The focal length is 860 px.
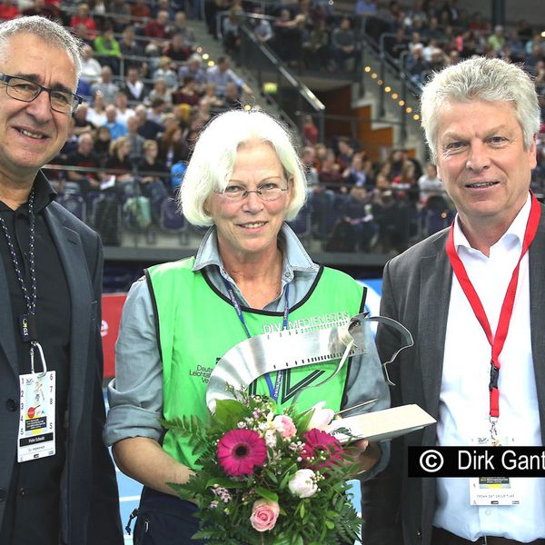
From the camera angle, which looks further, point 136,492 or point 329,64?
point 329,64

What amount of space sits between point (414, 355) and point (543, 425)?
543 millimetres

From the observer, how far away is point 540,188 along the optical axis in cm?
1550

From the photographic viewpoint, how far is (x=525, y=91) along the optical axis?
3029 mm

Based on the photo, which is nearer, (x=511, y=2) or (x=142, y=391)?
(x=142, y=391)

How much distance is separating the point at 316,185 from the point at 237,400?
10854 mm

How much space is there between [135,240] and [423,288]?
29.8 ft

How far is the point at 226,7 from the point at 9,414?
62.4 feet

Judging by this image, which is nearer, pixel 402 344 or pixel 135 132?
pixel 402 344

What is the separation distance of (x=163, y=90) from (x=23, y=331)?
13068 mm

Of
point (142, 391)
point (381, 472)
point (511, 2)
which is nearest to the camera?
point (142, 391)

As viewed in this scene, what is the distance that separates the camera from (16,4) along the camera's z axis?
15.7 meters

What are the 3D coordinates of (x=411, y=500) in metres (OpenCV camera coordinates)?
(0.50, 0.82, 3.10)

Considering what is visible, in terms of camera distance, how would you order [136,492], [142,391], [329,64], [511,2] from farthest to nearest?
[511,2] > [329,64] > [136,492] > [142,391]

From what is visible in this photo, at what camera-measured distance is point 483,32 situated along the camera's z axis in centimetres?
2475

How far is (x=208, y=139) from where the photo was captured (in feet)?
9.62

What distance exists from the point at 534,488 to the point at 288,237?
1.19m

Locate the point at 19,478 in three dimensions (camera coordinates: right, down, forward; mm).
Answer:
(-849, 690, 2896)

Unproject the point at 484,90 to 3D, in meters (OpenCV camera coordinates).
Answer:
(0.73, -0.63, 2.99)

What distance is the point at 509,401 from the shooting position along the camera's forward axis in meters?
2.89

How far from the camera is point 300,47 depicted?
798 inches

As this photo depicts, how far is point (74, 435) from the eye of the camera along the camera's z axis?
3.01 meters

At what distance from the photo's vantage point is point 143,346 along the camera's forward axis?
2.83 metres
